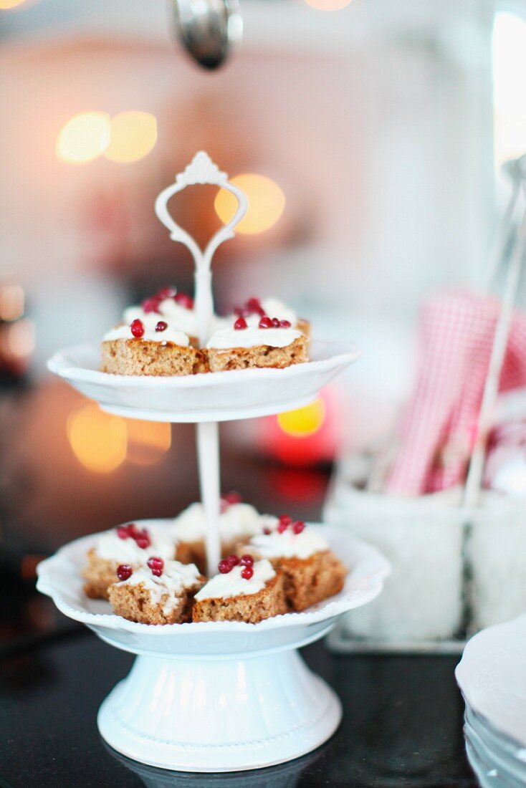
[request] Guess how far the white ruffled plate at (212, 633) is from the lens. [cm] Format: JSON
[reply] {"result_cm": 72.7}
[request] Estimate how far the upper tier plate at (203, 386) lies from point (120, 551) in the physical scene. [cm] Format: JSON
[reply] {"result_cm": 14.1}
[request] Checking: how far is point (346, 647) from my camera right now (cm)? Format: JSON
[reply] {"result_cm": 92.1}
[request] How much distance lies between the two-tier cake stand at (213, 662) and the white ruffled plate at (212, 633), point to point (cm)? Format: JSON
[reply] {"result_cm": 5.3}
